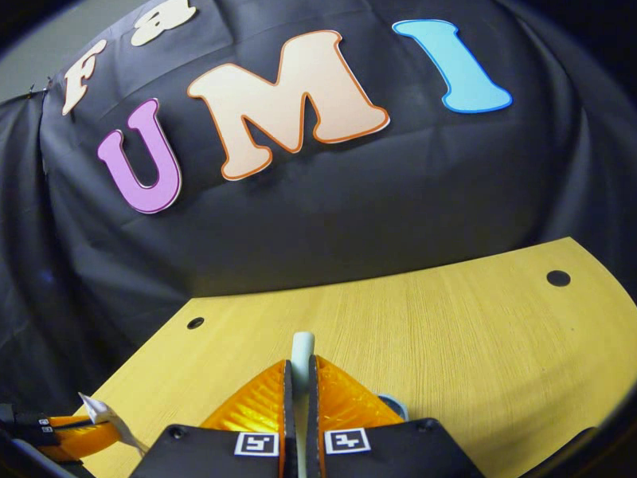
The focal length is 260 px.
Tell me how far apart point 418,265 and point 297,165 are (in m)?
0.349

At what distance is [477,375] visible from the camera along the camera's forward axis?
0.761ft

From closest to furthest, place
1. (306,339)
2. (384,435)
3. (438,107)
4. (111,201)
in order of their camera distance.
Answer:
(384,435) < (306,339) < (438,107) < (111,201)

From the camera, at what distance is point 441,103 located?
1.239 feet

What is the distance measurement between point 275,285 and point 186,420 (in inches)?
16.27

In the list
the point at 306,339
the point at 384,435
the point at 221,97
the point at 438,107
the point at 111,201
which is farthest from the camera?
the point at 111,201

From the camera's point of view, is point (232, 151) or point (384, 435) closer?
point (384, 435)

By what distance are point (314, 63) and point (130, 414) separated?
2.796 ft

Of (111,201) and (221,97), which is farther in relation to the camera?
(111,201)

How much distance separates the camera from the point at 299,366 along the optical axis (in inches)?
4.82

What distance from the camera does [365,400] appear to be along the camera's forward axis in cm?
8.4

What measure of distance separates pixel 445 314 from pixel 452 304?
0.028 m

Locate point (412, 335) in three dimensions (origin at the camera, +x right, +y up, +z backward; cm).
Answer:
(15.0, -16.8, -35.2)

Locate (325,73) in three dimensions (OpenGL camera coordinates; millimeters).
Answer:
(20, 363, -395)

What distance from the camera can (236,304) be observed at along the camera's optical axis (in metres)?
0.621

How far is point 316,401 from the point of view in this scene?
0.084m

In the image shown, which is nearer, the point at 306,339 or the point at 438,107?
the point at 306,339

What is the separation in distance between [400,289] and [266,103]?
0.499 meters

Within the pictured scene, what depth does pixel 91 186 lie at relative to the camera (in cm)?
47.2

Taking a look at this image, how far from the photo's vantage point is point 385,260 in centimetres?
53.5

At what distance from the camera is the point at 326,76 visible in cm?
39.8

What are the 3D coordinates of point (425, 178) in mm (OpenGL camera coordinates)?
(205, 131, -446)

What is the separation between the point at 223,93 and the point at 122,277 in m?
0.633
